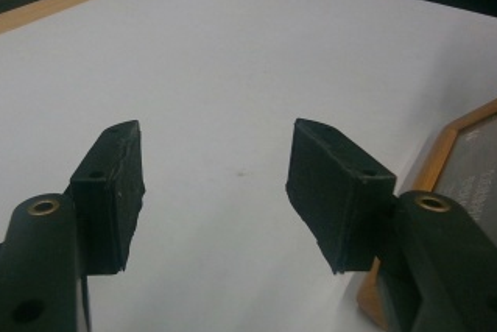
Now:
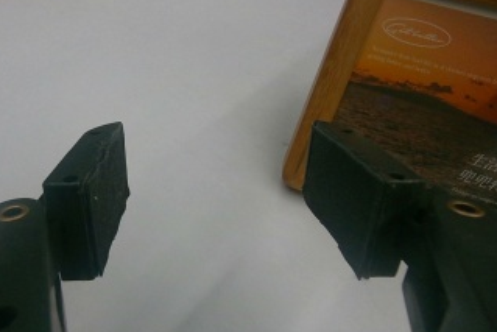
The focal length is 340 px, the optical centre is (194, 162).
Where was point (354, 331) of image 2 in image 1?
out of view
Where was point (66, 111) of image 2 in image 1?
[23, 159]
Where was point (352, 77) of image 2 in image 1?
moved
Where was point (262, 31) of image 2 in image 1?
[219, 51]
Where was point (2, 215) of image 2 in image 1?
on the gripper
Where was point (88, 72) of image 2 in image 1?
[45, 115]
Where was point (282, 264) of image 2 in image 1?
[233, 292]
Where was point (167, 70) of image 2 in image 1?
[123, 104]
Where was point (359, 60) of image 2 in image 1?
moved
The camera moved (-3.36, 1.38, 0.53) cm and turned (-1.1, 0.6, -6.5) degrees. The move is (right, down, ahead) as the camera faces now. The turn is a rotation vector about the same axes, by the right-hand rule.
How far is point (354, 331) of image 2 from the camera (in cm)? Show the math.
In image 1: out of view, so can't triangulate
Estimated depth ≈ 15.0 cm
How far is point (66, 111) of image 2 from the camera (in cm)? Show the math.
In image 1: (23, 159)
Lens distortion: small
With the camera's turn undone = (23, 159) rotated by (1.1, -0.6, 6.5) degrees = (20, 133)
Disparity in x = 20 − 66 = -46 px
Pixels from centre = 20 − 194 = -174 px
Depth = (focal length × move right − pixels from centre × move ahead) ÷ disparity = (340 × (-3.36) − (-174) × 0.53) ÷ (-46) = (-1142.4 − (-92.22)) ÷ (-46) = -1050.18 ÷ (-46) = 22.8 cm
